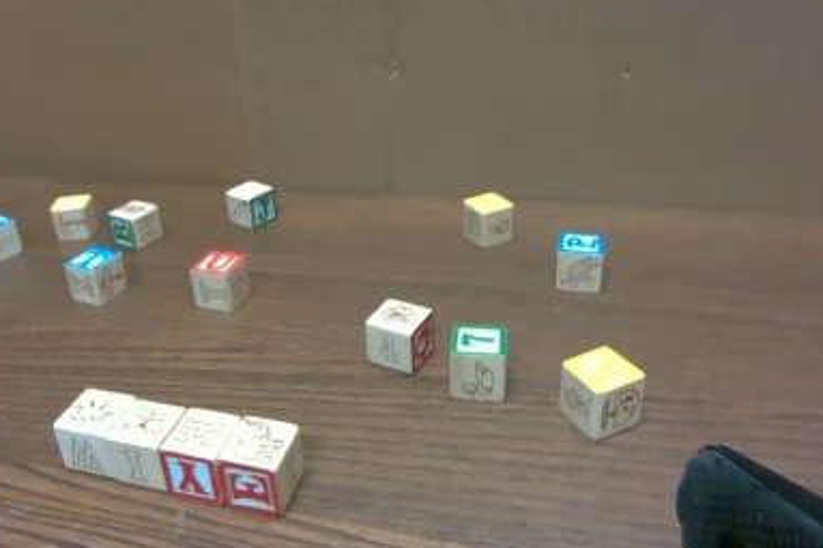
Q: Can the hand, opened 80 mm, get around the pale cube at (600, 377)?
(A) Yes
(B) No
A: (A) Yes
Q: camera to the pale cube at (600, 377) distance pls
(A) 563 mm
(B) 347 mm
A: (B) 347 mm
